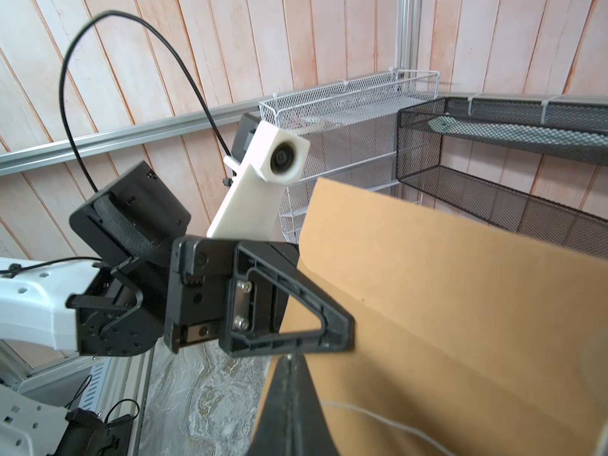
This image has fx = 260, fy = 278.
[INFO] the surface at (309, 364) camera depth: 0.136 metres
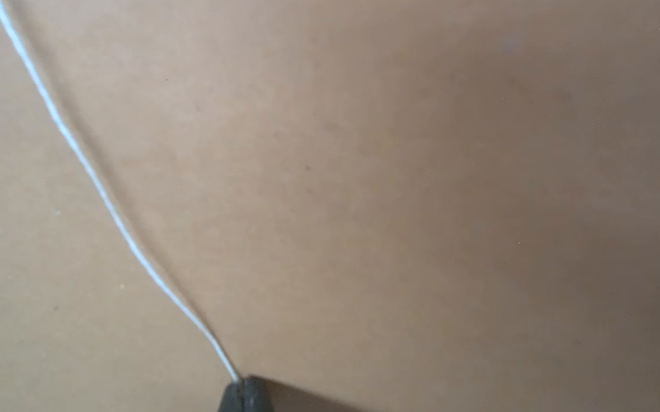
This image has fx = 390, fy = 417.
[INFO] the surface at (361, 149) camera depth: 0.063 metres
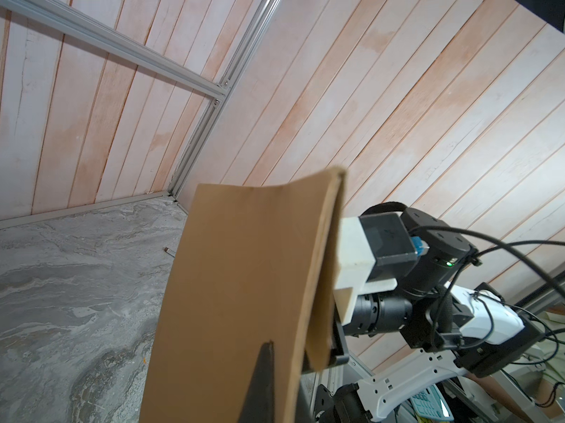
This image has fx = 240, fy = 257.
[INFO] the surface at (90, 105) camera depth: 0.469 metres
